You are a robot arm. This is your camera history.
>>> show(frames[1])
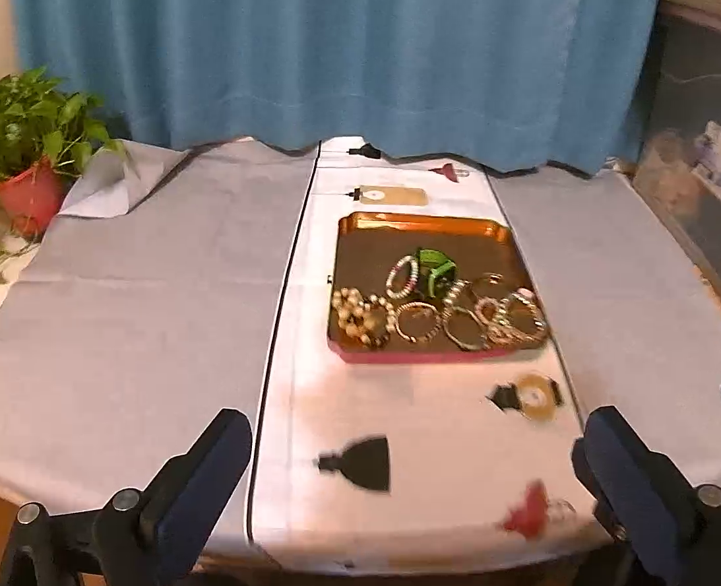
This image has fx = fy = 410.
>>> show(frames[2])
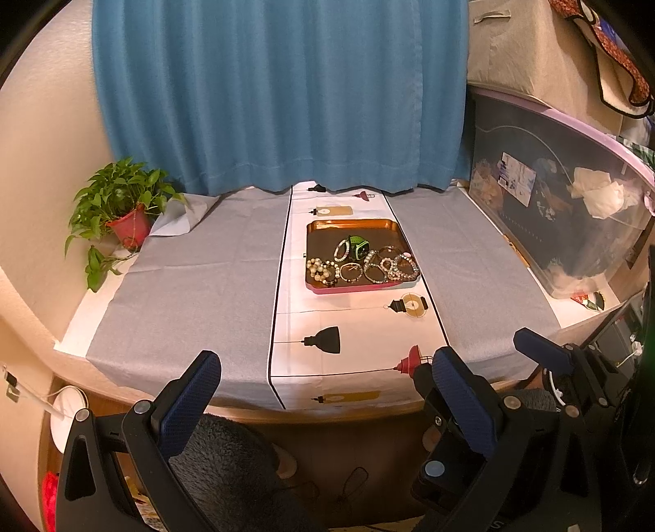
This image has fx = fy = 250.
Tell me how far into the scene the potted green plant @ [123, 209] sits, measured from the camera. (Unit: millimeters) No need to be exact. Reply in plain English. It's 578 millimeters away.
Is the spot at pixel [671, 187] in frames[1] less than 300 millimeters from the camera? no
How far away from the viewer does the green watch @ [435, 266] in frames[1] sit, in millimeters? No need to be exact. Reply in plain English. 482 millimeters.
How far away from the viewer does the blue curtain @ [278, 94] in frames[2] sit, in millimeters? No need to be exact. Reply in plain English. About 613 millimeters from the camera.
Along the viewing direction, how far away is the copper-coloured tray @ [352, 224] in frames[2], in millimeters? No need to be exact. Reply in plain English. About 694 millimeters.
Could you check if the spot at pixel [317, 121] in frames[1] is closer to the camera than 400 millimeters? no
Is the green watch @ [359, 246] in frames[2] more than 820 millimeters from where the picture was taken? no
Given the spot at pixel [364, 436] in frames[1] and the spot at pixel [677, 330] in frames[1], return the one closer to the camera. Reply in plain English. Pretty sure it's the spot at pixel [364, 436] in frames[1].
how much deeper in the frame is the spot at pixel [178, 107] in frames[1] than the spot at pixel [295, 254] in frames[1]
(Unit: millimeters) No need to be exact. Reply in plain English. Close to 106 millimeters.
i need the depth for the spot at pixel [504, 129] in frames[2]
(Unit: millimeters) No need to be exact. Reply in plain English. It's about 507 millimeters away.
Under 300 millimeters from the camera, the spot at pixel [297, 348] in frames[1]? no
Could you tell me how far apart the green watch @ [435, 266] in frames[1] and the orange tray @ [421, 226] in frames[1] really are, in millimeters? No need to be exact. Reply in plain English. Approximately 130 millimeters.
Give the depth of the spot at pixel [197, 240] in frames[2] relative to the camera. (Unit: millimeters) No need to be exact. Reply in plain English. About 689 millimeters.
